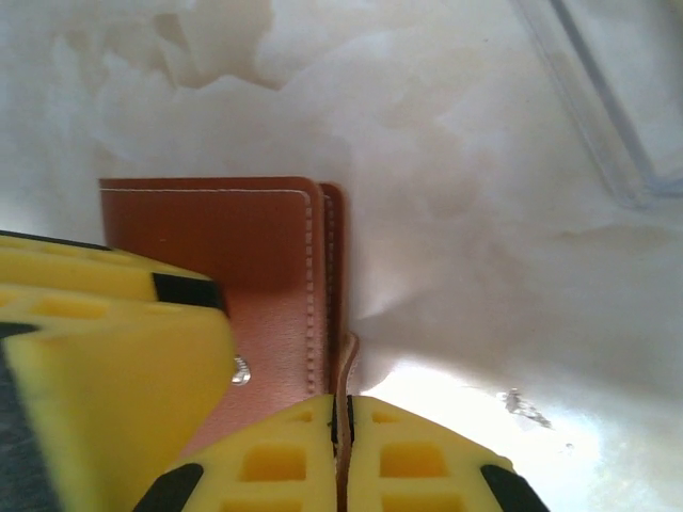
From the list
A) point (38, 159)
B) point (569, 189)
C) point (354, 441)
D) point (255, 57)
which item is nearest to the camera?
point (354, 441)

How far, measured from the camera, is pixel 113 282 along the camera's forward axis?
0.323 ft

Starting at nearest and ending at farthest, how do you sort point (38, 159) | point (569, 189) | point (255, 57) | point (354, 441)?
1. point (354, 441)
2. point (569, 189)
3. point (255, 57)
4. point (38, 159)

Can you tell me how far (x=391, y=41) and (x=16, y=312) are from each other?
94 mm

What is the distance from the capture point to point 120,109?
0.133m

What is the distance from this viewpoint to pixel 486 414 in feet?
0.362

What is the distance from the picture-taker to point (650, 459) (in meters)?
0.098

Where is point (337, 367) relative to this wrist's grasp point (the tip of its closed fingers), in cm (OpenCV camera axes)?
(-0.2, -0.8, 1.6)

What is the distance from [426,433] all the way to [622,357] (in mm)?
56

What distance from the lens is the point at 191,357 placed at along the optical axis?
7.6 centimetres

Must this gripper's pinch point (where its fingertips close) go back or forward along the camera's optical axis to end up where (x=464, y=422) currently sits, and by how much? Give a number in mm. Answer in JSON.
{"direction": "forward", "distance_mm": 20}

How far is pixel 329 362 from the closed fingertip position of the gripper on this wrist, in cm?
1.9

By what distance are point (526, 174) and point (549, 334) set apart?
0.127 ft

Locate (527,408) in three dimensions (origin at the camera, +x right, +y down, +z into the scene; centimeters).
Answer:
(4.7, 3.7, 10.6)

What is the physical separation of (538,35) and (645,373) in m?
0.079

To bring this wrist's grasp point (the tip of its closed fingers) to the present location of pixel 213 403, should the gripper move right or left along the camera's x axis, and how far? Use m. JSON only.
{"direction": "left", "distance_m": 0.026}

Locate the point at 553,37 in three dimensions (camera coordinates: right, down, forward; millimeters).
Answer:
(45, -47, 88)

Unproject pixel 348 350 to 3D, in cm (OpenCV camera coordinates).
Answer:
(0.2, 2.4, 11.2)

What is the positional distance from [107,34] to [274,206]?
8.5 cm

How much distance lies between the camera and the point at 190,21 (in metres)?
0.118

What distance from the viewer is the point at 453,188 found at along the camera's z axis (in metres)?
0.102

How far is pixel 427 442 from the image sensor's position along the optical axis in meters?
0.070

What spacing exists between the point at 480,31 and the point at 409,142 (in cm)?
2.8

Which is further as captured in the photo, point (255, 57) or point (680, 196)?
point (255, 57)

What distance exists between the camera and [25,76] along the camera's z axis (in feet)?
0.475

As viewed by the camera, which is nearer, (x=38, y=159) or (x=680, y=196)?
(x=680, y=196)
